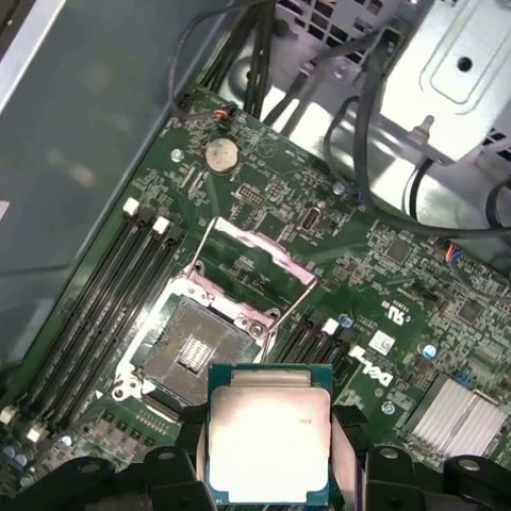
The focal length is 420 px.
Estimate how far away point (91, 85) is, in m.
0.163
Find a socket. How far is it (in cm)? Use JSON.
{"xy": [196, 351], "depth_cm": 26.3}
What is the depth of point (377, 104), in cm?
17.9
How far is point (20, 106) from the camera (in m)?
0.124
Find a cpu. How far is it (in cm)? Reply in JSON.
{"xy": [269, 437], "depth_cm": 14.4}
